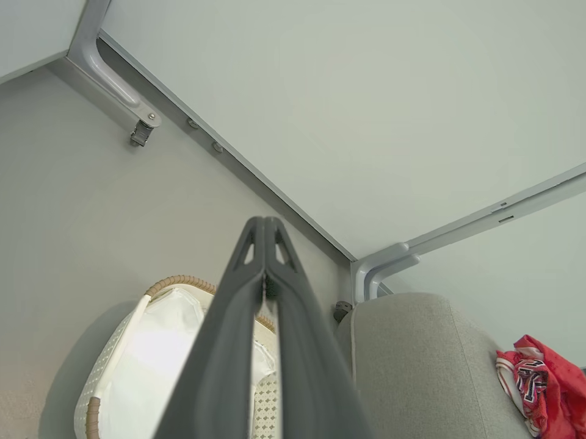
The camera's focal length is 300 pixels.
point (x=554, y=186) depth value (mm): 754
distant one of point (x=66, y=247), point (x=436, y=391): point (x=436, y=391)
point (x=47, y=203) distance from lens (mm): 433
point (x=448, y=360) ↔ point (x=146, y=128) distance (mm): 738
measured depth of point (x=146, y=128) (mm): 587
